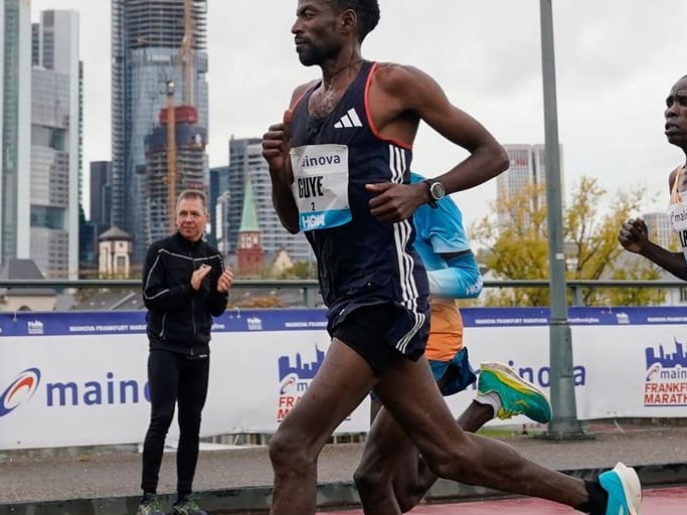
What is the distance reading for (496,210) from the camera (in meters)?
75.4

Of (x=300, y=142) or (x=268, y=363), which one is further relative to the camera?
(x=268, y=363)

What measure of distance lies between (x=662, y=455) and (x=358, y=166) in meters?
8.96

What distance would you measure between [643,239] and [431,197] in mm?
1462

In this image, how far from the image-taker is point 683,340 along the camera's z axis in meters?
16.1

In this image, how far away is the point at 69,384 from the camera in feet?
42.3

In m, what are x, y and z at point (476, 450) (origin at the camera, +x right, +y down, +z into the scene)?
(0.44, 0.65, 5.23)

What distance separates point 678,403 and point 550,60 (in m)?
3.85

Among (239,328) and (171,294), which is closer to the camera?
(171,294)

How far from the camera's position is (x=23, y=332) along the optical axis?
12.6 metres

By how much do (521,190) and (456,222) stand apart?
223ft

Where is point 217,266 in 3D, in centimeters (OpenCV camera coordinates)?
(-82, 6, 1005)

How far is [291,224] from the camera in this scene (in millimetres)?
5508

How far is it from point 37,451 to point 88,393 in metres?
0.63

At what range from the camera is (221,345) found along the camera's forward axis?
13714 millimetres

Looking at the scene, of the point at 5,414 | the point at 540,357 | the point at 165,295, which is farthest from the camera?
the point at 540,357

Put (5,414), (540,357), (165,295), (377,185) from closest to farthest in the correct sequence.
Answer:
(377,185)
(165,295)
(5,414)
(540,357)

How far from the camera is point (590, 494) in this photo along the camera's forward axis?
5.49 m

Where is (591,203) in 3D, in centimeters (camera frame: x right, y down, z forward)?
(1149, -251, 7197)

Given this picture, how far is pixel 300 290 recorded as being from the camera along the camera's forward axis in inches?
565

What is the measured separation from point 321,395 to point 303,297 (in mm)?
9418

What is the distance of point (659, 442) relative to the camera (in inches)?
584

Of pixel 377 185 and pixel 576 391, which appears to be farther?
pixel 576 391
